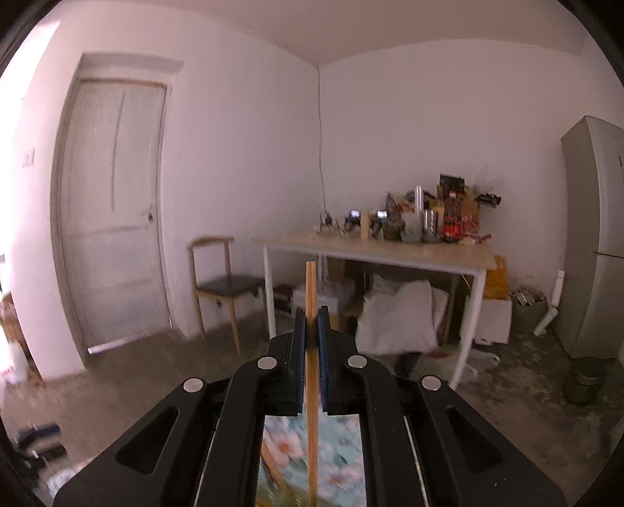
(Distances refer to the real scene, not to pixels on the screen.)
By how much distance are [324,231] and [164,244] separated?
113.2 cm

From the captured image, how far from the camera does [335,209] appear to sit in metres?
2.513

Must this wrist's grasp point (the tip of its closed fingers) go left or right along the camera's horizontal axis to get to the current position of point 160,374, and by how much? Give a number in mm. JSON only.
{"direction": "left", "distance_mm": 861}

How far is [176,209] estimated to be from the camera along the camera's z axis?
145.6 cm

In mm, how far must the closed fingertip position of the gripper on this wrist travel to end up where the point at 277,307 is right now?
1924

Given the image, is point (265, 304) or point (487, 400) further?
point (265, 304)

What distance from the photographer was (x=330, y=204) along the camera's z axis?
255.0 cm

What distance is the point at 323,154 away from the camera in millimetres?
2515

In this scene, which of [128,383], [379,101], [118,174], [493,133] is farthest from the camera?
[379,101]

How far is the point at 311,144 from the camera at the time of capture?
2.415 m

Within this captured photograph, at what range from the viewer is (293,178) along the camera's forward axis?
2258 millimetres

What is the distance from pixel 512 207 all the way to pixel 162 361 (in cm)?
278.0

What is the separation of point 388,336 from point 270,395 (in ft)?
4.799

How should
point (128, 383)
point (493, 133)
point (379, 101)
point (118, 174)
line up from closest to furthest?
point (128, 383) < point (118, 174) < point (493, 133) < point (379, 101)

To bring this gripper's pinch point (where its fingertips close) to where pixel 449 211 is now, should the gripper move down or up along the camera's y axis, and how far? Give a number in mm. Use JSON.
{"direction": "up", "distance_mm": 289}

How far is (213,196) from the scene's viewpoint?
1654 millimetres

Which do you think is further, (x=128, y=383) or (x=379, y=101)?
(x=379, y=101)

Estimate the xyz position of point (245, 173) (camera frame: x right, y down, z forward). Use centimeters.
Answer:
(-51.9, -69.5, 184.2)

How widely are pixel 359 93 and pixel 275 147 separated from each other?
1.135 m

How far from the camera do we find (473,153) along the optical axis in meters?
1.531

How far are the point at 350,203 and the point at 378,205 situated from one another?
1.067 ft

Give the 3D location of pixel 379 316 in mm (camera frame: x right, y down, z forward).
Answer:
(416, 343, 1348)

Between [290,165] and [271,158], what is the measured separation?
10.02 inches

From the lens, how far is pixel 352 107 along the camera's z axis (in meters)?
2.179

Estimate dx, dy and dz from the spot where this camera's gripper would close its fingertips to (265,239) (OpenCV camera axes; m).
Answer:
(-0.245, -0.142, 1.207)

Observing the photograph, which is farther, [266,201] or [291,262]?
[291,262]

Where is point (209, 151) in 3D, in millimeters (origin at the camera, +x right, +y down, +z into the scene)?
(-751, -801, 1577)
